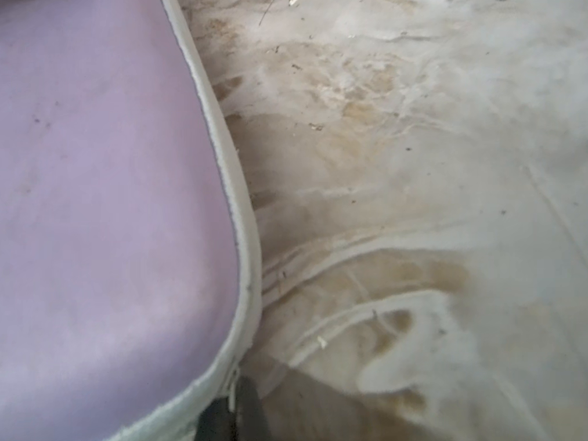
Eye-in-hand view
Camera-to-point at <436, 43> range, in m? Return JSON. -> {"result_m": 0.139}
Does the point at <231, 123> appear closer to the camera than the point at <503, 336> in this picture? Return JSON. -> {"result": false}
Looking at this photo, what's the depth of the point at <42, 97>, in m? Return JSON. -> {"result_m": 0.096}
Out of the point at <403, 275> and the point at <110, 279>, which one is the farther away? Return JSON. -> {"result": "point at <403, 275>"}
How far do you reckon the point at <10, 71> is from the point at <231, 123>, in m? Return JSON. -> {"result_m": 0.072}
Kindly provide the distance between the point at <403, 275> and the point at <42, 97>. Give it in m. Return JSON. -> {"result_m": 0.108}
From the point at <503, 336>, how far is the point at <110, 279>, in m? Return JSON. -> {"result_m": 0.091}
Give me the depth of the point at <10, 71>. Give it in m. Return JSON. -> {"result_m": 0.101}
